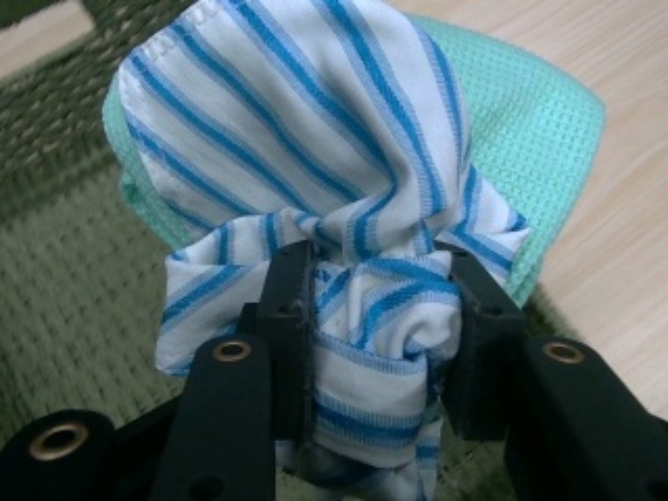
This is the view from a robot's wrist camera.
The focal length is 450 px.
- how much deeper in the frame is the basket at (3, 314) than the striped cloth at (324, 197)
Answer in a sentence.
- The range offset of the basket at (3, 314) beyond the striped cloth at (324, 197) is 18.0 cm.
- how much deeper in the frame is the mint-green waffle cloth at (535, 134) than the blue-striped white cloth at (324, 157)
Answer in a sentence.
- The range offset of the mint-green waffle cloth at (535, 134) beyond the blue-striped white cloth at (324, 157) is 2.3 cm.
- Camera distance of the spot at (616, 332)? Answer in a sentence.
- The spot at (616, 332) lies at roughly 28.0 cm from the camera.
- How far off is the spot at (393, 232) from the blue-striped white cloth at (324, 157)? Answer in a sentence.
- From the blue-striped white cloth at (324, 157) to the spot at (393, 232) it is 2.3 cm.
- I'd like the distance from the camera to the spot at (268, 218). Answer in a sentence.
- Relative to the camera, the spot at (268, 218) sits at a depth of 11.4 cm.
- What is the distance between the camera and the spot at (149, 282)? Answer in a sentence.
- The distance from the camera to the spot at (149, 282) comes out to 29.2 cm.
